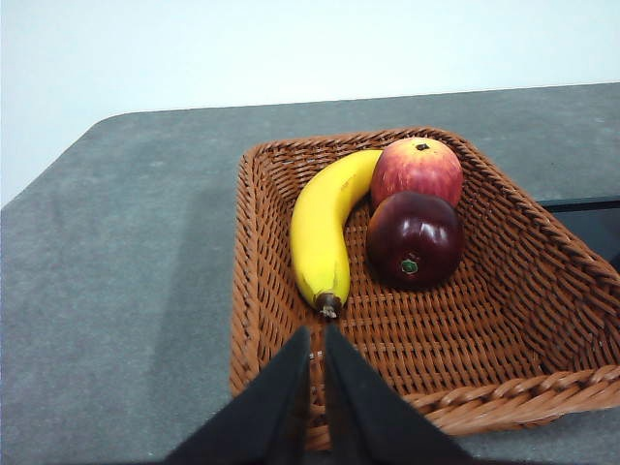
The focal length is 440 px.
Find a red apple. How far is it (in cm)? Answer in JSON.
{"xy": [417, 170], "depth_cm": 31.6}
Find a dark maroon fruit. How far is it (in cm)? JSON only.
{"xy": [414, 239], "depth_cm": 27.0}
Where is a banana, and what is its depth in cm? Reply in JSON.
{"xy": [322, 223], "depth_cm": 29.9}
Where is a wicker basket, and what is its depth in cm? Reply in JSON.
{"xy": [523, 292], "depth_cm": 26.5}
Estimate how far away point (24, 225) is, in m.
0.411
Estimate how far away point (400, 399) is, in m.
0.083
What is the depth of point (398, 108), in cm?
65.6
